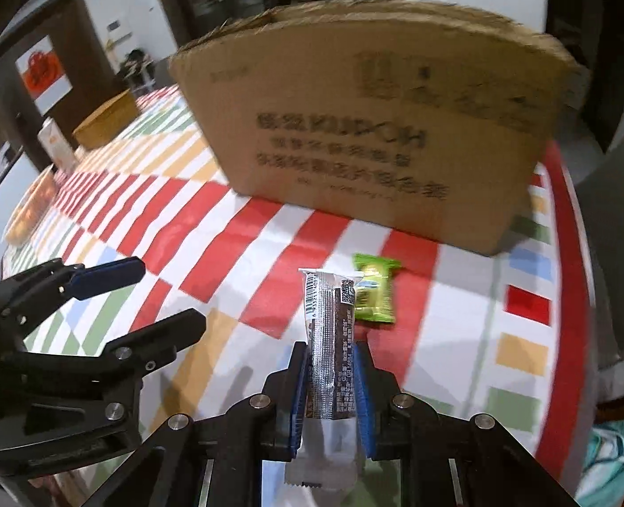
| farther object (point (98, 236) | point (379, 151)) | point (98, 236) |
| range to point (273, 472) (cm) | 12 |
| extra depth of point (111, 227) over point (427, 320) (cm) | 14 |
